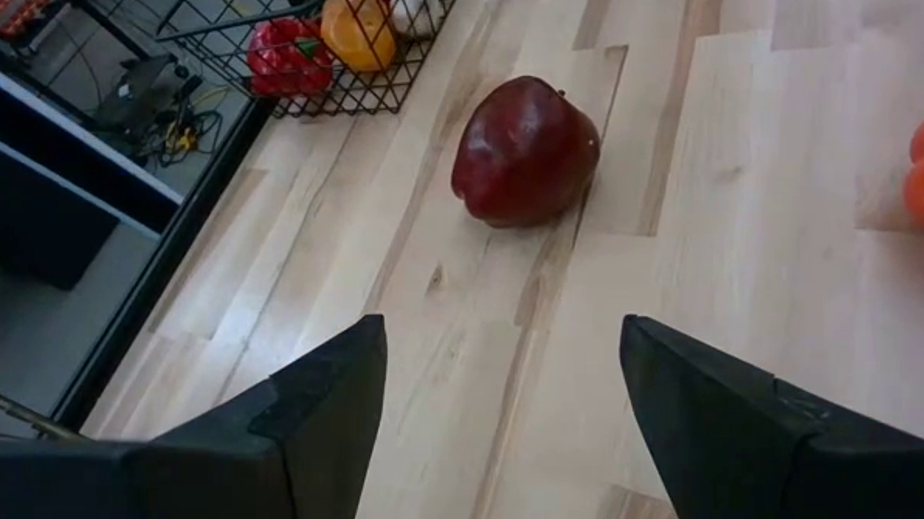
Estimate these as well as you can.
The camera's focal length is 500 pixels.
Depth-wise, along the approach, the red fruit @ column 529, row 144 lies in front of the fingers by seventeen centimetres.
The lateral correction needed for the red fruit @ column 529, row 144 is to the right.
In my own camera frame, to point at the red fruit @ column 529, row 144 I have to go up.
